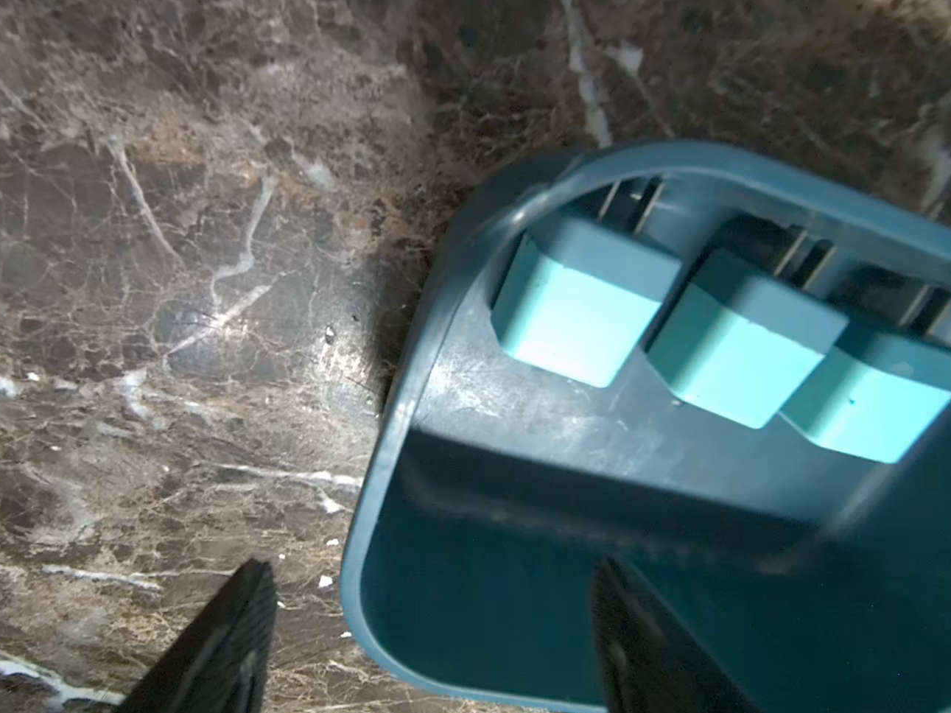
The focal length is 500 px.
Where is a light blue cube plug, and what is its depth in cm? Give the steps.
Location: (587, 285)
Endpoints: (551, 371), (611, 228)
Size in pixels = √((611 - 551)² + (371 - 228)²) = 155 px
Physical size ≈ 4.3 cm
Distance from the camera = focal length · physical size / size in pixels = 500 · 4.3 / 155 = 13.9 cm
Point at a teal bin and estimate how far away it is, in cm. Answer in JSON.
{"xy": [872, 589], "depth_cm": 20.6}
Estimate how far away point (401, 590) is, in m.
0.169
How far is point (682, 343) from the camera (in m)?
0.162
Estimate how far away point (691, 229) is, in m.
0.160
